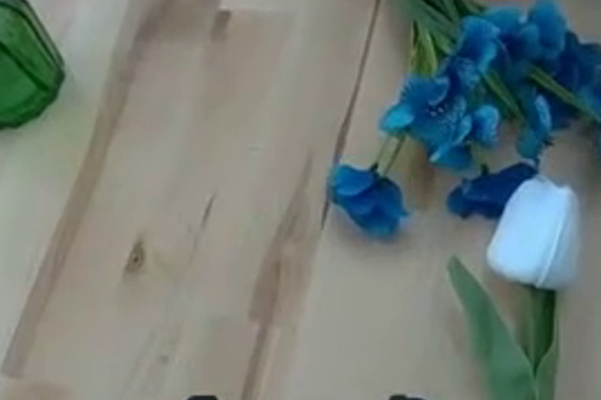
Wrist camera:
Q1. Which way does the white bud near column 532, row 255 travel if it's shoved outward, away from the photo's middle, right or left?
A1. Right.

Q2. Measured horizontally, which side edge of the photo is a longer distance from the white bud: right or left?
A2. Left.

